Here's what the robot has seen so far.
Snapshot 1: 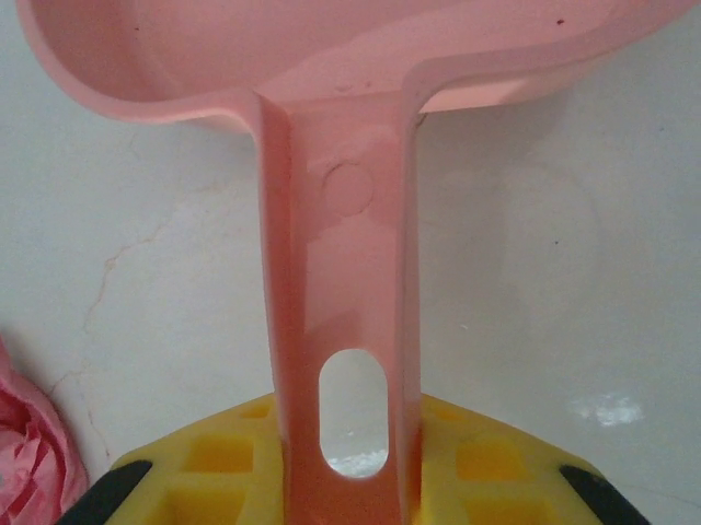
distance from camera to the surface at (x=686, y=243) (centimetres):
11
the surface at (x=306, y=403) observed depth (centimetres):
8
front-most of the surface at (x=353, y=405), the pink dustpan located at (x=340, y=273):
pink dustpan located at (x=340, y=273)
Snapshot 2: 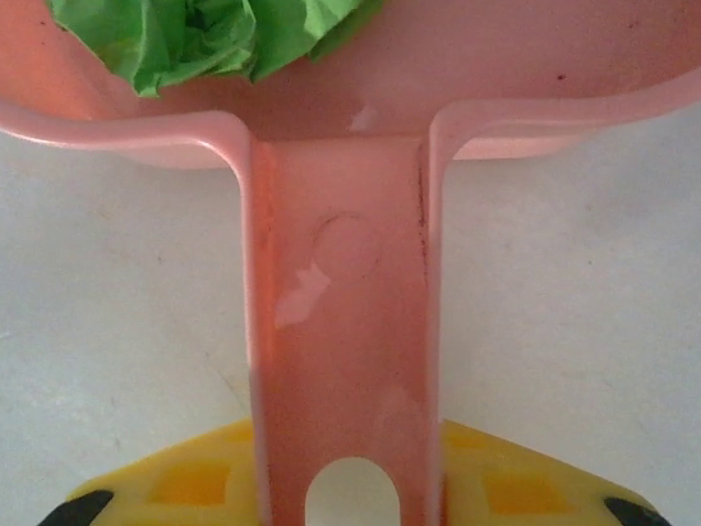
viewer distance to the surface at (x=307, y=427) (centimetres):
7
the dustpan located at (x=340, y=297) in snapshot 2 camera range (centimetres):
7
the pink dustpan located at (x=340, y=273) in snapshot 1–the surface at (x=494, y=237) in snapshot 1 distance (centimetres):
7
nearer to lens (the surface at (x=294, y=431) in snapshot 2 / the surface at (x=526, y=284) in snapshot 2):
surface at (x=294, y=431) in snapshot 2
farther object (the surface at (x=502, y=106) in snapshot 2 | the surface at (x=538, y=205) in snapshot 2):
surface at (x=538, y=205) in snapshot 2
